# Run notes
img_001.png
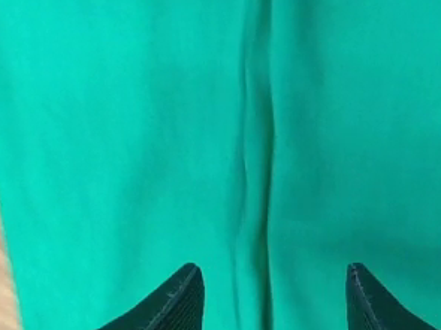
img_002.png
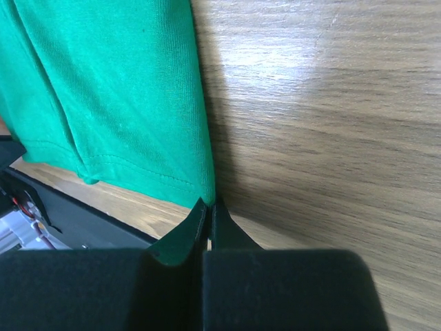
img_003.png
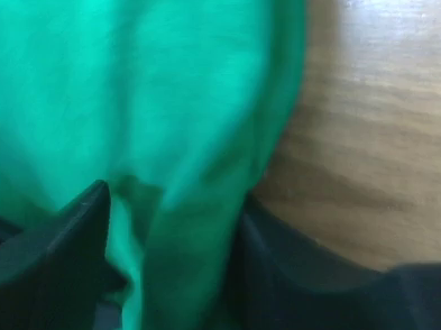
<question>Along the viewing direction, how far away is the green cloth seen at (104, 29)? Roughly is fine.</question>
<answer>around 14 cm</answer>
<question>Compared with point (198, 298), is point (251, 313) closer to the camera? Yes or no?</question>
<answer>yes</answer>
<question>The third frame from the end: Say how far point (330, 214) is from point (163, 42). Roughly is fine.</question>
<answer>around 7 cm</answer>
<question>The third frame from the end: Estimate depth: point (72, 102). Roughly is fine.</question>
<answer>around 21 cm</answer>
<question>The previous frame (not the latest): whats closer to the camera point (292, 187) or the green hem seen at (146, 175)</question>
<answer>point (292, 187)</answer>
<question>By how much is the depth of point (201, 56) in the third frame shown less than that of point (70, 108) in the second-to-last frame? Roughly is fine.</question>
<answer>5 cm</answer>
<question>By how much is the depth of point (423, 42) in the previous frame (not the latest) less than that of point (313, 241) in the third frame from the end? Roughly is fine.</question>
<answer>11 cm</answer>
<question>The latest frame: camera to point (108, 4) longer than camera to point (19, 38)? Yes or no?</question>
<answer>no</answer>
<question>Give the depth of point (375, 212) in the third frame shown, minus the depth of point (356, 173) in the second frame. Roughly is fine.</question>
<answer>3 cm</answer>
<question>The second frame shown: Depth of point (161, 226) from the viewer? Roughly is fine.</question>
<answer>around 21 cm</answer>
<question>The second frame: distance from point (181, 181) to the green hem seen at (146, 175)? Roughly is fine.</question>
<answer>around 3 cm</answer>
